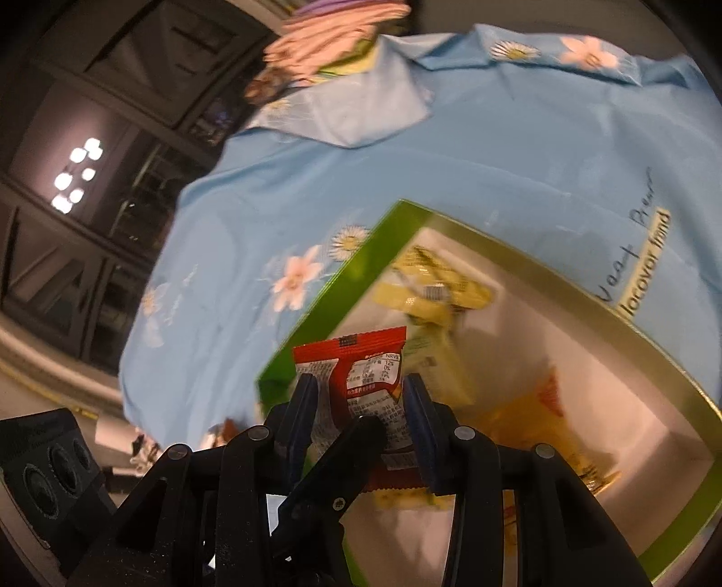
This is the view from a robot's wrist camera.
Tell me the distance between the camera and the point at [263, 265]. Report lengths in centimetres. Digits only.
49.7
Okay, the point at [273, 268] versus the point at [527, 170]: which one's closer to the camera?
point at [527, 170]
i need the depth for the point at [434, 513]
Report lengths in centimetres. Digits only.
14.4
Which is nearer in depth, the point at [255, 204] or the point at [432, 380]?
point at [432, 380]
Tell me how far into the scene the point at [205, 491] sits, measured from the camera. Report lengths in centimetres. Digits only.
6.3
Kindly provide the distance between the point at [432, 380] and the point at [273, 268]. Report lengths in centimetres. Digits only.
37.8
